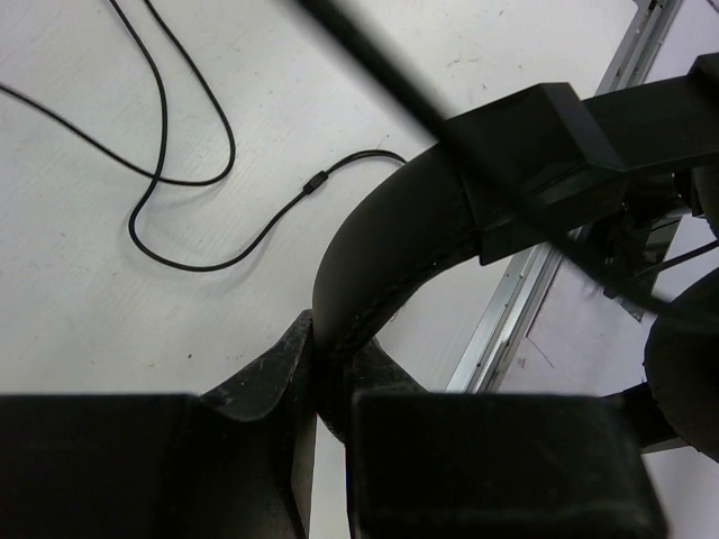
The spot at pixel (82, 24) is how far from the camera? Roughly is fine.
Answer: 292 millimetres
The spot at pixel (481, 27) is how far from the camera? Roughly is fine.
Answer: 411 millimetres
The spot at pixel (439, 180) is how far from the camera? Roughly is fine.
Answer: 89 millimetres
